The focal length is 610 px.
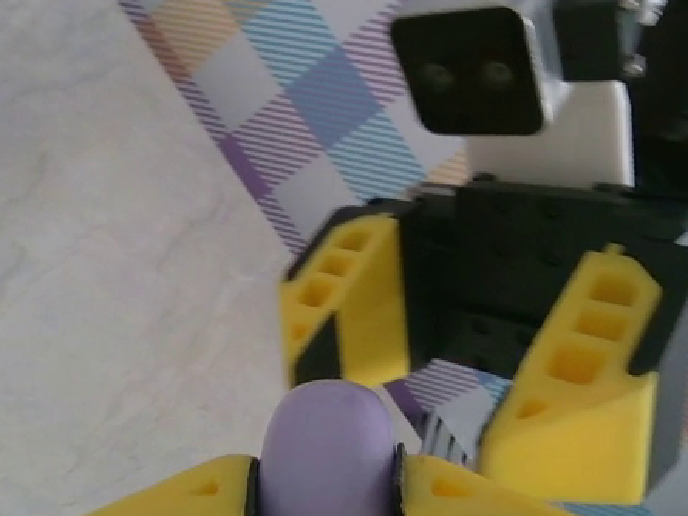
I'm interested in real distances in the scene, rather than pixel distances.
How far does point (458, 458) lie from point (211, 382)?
42.2cm

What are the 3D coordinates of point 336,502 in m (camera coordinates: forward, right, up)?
(0.077, -0.001, -0.031)

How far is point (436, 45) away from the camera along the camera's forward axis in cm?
16.1

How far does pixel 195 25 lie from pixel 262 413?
0.477 metres

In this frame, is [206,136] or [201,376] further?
[206,136]

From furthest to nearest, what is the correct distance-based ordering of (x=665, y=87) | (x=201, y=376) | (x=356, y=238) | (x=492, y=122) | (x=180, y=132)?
1. (x=180, y=132)
2. (x=201, y=376)
3. (x=665, y=87)
4. (x=356, y=238)
5. (x=492, y=122)

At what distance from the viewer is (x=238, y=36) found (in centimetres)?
71.8

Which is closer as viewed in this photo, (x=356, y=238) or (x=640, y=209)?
(x=640, y=209)

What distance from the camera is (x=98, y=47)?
594mm

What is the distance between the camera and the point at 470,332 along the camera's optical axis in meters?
0.211

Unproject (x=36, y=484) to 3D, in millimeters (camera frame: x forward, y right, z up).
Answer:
(334, -174, -128)

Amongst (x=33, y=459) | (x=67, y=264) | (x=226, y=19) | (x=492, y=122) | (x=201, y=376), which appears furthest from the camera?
(x=226, y=19)

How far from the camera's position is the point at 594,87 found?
0.547ft

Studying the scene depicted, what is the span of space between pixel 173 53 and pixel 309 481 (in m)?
0.755

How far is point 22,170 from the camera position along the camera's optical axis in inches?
17.28

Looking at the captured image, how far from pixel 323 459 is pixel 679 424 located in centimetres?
10.9

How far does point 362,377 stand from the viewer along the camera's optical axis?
0.600 ft

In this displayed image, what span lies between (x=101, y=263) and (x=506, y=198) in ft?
1.180

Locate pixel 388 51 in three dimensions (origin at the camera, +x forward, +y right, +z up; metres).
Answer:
(0.677, 0.049, 0.229)

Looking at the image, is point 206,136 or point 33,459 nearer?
point 33,459

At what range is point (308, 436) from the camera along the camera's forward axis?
0.082 m

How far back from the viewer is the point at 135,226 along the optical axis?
0.509 m
